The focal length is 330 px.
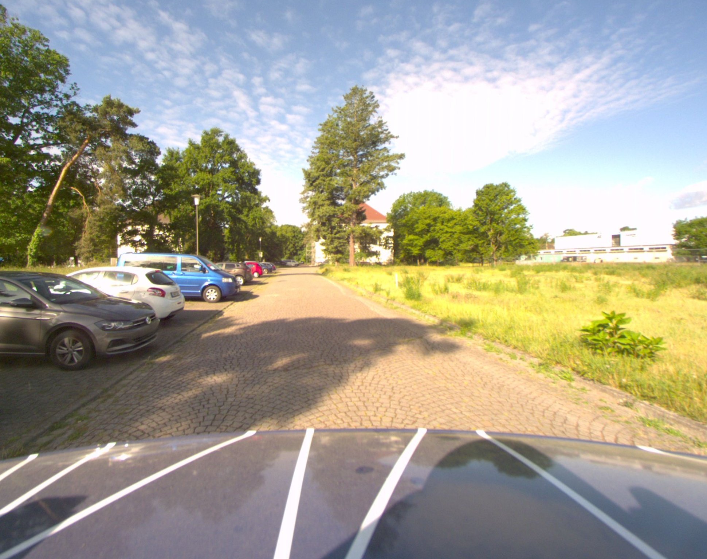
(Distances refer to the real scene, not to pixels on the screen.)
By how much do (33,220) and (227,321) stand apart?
37.3 m

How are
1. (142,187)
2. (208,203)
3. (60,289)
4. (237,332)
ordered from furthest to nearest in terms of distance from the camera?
1. (208,203)
2. (142,187)
3. (237,332)
4. (60,289)

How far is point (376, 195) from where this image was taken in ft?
190

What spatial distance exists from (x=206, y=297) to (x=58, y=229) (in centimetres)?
3904

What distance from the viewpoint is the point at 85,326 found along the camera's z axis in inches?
176

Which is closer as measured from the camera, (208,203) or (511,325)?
(511,325)

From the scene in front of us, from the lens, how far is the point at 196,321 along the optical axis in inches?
366

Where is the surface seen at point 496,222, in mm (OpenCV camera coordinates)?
(18035, -7480, 45228)

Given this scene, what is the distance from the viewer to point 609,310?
36.0ft

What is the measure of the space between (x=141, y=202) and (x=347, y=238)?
111 ft

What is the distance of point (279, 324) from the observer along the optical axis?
28.5ft

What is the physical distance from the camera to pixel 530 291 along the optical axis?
1460 centimetres

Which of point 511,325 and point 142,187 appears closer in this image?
point 511,325

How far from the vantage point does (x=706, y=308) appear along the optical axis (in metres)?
11.8

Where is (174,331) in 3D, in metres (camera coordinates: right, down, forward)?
(-4.59, 1.33, 7.98)

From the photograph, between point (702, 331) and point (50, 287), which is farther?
point (702, 331)

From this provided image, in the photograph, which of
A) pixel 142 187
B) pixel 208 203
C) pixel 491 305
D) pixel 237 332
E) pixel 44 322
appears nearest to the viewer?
pixel 44 322

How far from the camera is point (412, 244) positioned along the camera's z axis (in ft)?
205

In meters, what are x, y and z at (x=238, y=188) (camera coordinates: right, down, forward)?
(-22.27, -17.32, 60.50)

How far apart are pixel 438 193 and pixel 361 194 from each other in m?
36.3

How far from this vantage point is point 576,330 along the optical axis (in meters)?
7.98

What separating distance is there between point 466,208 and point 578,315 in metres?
49.5

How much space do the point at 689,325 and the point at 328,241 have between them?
4756cm
